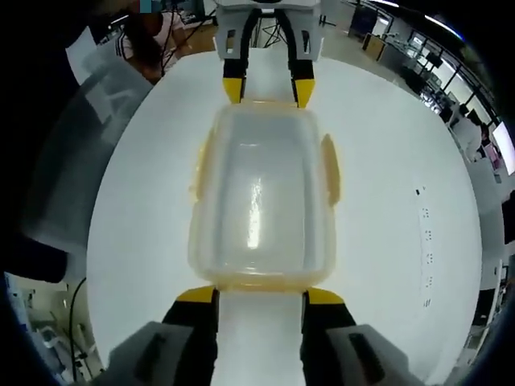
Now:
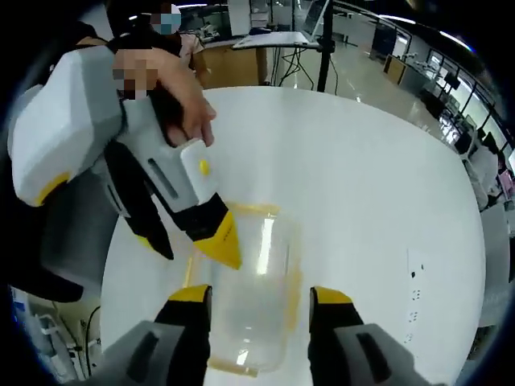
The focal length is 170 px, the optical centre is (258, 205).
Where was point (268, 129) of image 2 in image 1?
[259, 73]
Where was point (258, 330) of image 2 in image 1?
[282, 250]
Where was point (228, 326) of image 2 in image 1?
[244, 252]
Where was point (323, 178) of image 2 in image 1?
[317, 106]
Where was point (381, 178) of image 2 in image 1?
[369, 113]
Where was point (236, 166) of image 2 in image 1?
hidden
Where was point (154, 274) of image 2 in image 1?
[149, 209]
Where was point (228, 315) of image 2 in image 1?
[243, 236]
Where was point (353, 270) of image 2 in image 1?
[363, 180]
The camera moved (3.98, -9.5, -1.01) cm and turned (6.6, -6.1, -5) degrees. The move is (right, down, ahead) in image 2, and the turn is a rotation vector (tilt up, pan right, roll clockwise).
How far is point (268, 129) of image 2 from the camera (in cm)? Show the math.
Same point in image 1: (259, 73)
Lens distortion: too large to triangulate
Depth by eye ≈ 33.7 cm
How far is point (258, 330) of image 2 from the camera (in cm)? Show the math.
Same point in image 1: (282, 250)
Lens distortion: too large to triangulate
Depth by eye ≈ 18.3 cm
